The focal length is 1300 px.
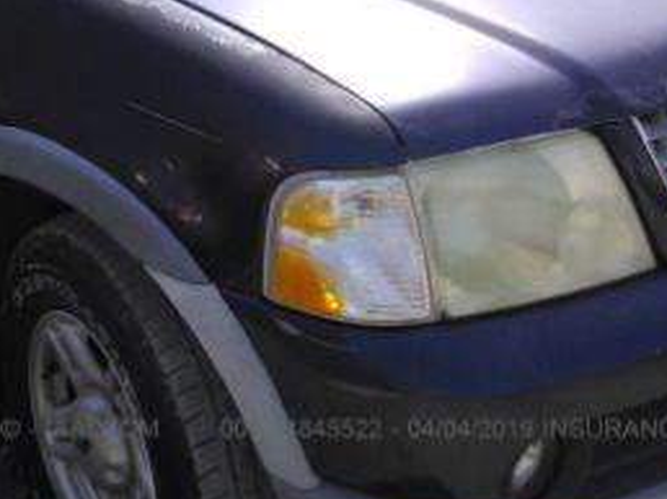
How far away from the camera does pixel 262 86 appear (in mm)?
1881

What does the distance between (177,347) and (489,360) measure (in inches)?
20.5

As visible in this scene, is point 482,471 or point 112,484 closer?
point 482,471

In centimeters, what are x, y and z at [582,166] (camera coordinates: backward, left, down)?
(-192, -36, -12)

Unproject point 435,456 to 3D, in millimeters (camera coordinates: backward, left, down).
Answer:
(-1881, -140, 287)

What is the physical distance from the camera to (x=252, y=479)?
2125 mm

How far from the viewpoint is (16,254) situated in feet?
7.91

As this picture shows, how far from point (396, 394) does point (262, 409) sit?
9.2 inches

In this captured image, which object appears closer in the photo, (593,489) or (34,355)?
(593,489)

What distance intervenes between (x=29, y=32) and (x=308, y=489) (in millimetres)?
912

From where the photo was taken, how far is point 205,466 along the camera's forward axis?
82.7 inches

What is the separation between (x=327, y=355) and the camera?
1.87m

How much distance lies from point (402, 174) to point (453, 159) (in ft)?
0.26

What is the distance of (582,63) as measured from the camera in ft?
6.34

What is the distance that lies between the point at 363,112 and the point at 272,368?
40 cm

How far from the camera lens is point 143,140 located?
2003mm

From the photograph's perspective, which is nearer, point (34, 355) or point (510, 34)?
point (510, 34)

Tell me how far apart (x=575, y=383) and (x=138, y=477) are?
86 cm

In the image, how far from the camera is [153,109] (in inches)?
78.3

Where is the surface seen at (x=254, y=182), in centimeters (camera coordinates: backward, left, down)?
(-187, 11, -10)

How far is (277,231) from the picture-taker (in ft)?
6.14
